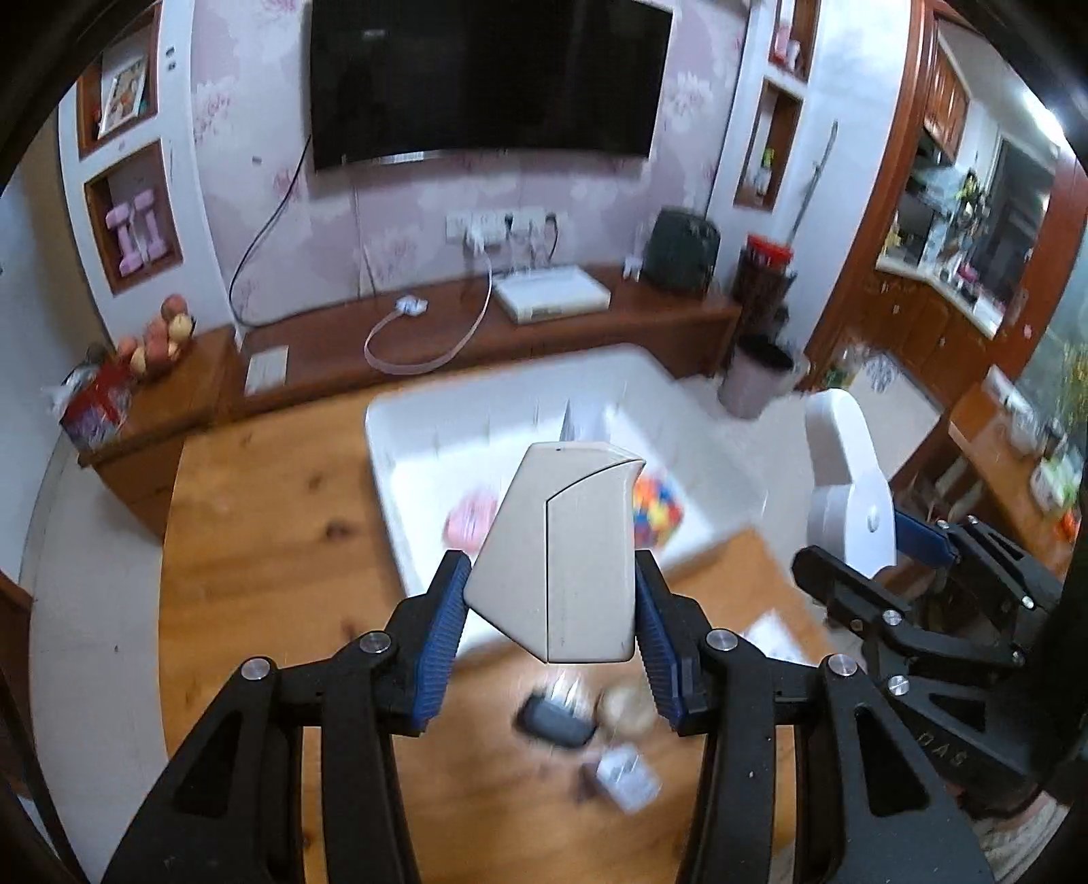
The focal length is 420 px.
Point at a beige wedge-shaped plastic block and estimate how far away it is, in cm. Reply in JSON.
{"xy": [565, 551], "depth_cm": 9.7}
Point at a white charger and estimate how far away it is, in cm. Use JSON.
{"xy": [630, 783], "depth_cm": 20.7}
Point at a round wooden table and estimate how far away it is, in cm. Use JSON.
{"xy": [273, 545], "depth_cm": 34.4}
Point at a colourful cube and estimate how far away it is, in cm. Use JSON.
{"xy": [657, 511], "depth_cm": 35.2}
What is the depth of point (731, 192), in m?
1.320
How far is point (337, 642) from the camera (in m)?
0.296
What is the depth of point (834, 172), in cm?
110.1
